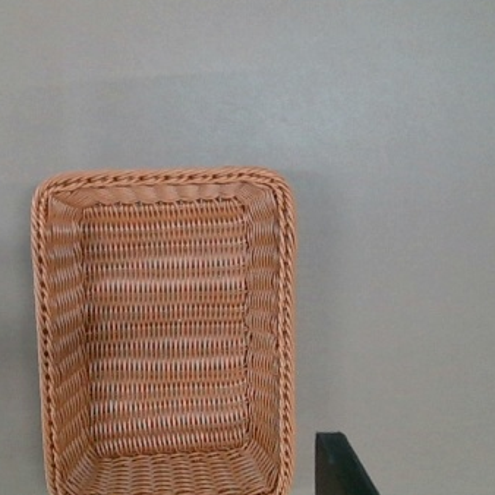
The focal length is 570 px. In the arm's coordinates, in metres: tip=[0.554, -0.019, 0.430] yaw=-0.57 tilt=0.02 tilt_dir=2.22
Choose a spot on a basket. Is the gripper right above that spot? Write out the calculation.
Basket: pixel (164, 265)
Spot straight below the gripper: (180, 252)
Offset right in the picture: about -0.016 m
Offset up in the picture: about -0.014 m
Picture right, in the arm's axes = (cos(yaw), sin(yaw)) = (cos(-0.57), sin(-0.57)) = (0.842, -0.540)
Picture up, in the arm's axes = (-sin(yaw), cos(yaw)) = (0.540, 0.842)
Move = offset right * picture right + offset up * picture up = -0.016 * (0.842, -0.540) + (-0.014) * (0.540, 0.842) = (-0.021, -0.003) m
Target = tip + move = (0.554, -0.019) + (-0.021, -0.003) = (0.533, -0.022) m
Length of the move = sqrt((-0.021)^2 + (-0.003)^2) = 0.021 m
Lined up (within 0.02 m)? 0.021 >= 0.02, so no
